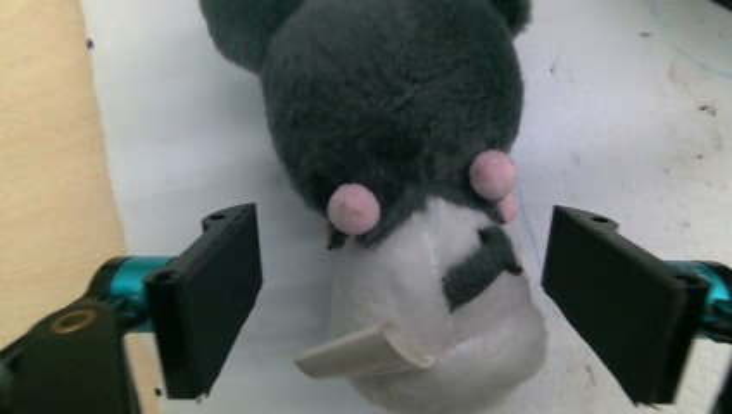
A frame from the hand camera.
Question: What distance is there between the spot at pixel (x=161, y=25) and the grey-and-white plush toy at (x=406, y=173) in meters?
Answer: 0.115 m

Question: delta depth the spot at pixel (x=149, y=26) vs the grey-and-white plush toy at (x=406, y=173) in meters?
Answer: 0.059 m

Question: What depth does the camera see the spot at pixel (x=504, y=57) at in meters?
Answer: 0.078 m

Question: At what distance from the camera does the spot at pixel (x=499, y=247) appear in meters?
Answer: 0.073 m

